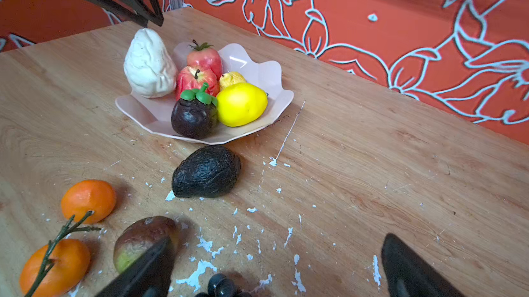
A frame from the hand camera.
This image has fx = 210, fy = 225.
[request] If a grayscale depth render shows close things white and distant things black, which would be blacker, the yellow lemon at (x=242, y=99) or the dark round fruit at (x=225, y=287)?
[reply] the yellow lemon
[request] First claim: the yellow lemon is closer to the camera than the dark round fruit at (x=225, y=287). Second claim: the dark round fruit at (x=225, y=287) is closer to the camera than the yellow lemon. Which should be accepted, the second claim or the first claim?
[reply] the second claim
